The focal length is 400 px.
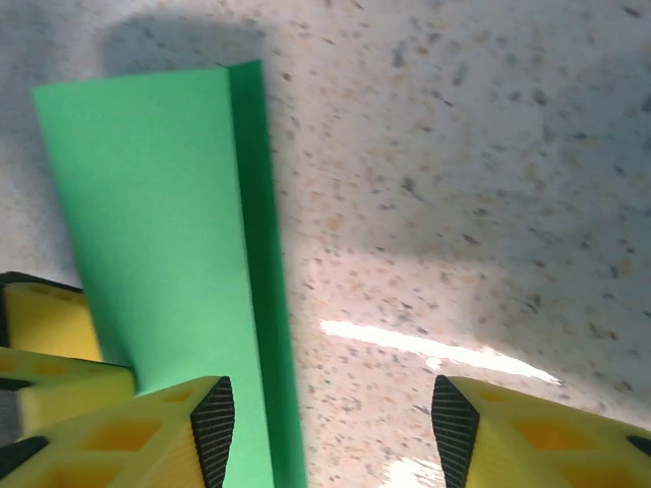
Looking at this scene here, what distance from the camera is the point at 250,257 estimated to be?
125 millimetres

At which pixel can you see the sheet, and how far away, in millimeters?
[154,203], 127 millimeters

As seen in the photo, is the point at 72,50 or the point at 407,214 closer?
the point at 407,214

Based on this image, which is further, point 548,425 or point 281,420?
point 281,420

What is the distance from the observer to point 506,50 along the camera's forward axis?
85mm

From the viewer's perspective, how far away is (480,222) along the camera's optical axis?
0.097m

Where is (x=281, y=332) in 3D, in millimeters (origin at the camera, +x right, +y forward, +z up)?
(-16, 143, -30)

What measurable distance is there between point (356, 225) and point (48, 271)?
22.3cm

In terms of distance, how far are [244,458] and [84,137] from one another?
12.6cm

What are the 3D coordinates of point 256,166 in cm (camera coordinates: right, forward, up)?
(-2.2, 12.3, 2.5)

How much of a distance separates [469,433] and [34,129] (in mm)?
244

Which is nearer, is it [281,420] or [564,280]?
[564,280]

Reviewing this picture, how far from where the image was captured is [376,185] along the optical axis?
0.360 feet

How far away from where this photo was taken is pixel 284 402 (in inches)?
5.80

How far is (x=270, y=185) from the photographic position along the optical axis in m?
0.129

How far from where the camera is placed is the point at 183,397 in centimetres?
7.8

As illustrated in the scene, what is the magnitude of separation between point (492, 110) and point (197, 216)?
3.42 inches

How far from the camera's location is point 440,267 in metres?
0.106
